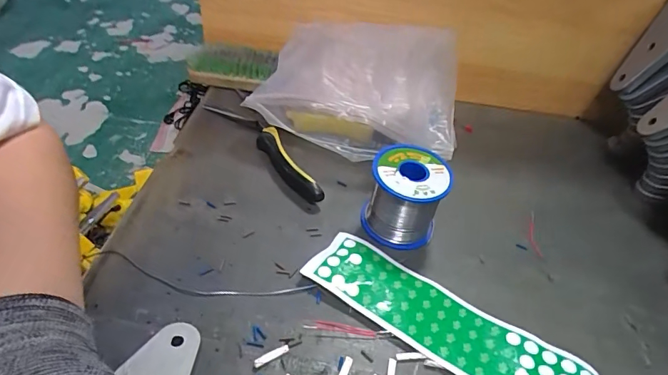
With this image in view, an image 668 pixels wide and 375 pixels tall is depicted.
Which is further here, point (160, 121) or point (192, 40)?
point (192, 40)

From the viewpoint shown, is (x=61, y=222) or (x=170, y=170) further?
(x=170, y=170)

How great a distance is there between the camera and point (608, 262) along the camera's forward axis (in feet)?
1.300

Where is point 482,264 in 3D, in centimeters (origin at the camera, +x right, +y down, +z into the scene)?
(13.0, 6.7, 37.9)

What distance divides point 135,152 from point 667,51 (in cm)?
162.8

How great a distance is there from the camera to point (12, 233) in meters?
0.249

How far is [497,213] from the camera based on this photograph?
0.418m

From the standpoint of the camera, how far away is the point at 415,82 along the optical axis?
45.1 cm

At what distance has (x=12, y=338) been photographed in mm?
184

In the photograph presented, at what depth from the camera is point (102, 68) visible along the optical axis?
2.090 metres

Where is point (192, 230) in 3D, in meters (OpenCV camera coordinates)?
(-0.121, 0.037, 0.370)

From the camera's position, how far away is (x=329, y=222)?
38.7cm

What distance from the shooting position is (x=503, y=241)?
0.398m

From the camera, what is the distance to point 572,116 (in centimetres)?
56.8

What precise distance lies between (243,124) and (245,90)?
0.061 meters

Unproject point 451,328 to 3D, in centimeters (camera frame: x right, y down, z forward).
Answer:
(8.8, 10.6, 32.6)

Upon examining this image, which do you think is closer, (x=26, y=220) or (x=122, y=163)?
(x=26, y=220)

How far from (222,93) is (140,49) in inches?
82.36

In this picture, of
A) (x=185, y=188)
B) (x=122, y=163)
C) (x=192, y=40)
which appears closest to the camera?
(x=185, y=188)

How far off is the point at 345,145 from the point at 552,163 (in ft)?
0.793

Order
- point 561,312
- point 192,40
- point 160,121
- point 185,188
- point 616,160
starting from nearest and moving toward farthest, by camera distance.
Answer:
1. point 561,312
2. point 185,188
3. point 616,160
4. point 160,121
5. point 192,40

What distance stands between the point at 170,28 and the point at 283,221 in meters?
2.598

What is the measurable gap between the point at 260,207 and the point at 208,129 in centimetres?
13.3
